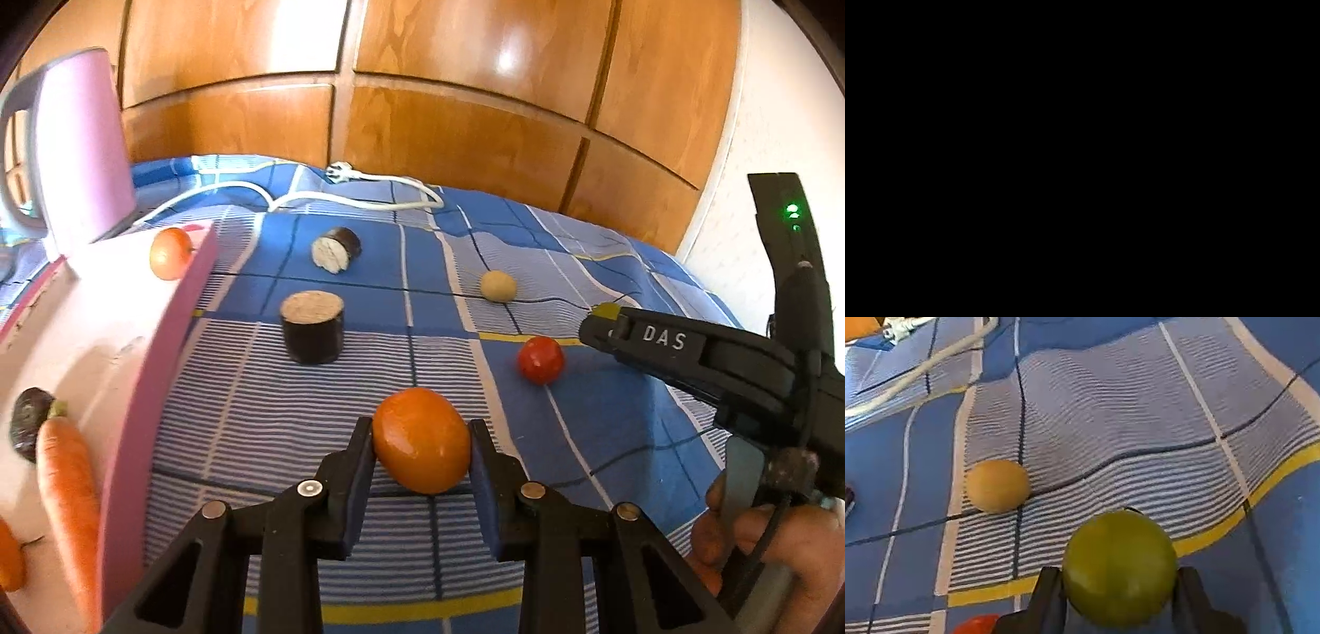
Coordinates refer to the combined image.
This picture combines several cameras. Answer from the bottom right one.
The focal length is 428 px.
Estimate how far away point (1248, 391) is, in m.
0.192
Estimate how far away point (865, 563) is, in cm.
19.0
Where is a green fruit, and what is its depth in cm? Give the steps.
Location: (1121, 567)
Endpoints: (1107, 512), (1133, 626)
Size in the image = √((1133 − 1107)² + (626 − 512)²) = 117 px
Actual size ≈ 3.2 cm
Depth = focal length × actual size / size in the image = 428 × 3.2 / 117 = 11.7 cm
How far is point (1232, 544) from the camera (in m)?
0.137
